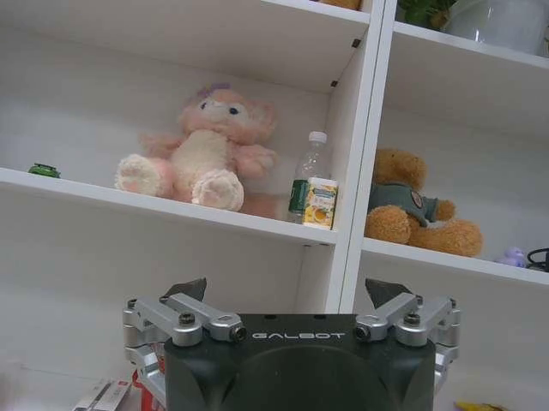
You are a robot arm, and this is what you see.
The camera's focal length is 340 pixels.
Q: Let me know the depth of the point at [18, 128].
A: 26.9 inches
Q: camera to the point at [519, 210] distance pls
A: 29.9 inches
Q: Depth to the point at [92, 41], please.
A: 27.6 inches
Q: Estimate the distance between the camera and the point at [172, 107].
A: 28.1 inches
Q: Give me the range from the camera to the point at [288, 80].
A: 28.4 inches
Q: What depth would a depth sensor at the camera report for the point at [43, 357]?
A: 25.2 inches
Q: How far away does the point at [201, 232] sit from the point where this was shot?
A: 27.2 inches
